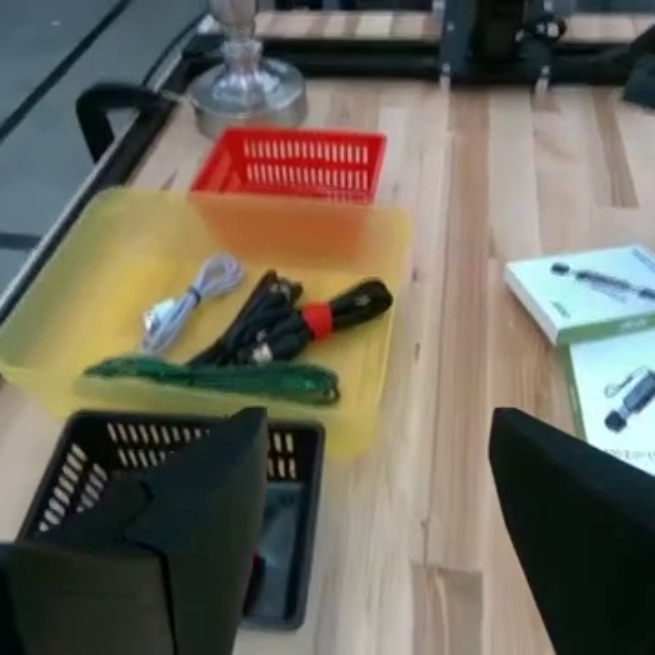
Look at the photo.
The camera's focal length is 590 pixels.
If you stood beside the camera facing the same way as the lens, which side is the black basket at 113,443 on, right or left?
Options: left | right
left
Pushing the black basket at 113,443 rightward: does that bring it nearer the image centre?
Options: yes | no
yes
